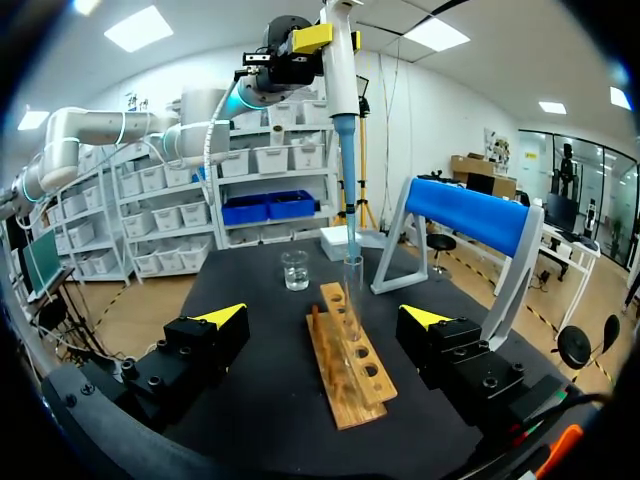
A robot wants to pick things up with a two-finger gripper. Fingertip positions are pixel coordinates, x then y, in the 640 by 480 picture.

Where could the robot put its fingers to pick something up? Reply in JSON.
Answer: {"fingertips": [[279, 268], [312, 264]]}

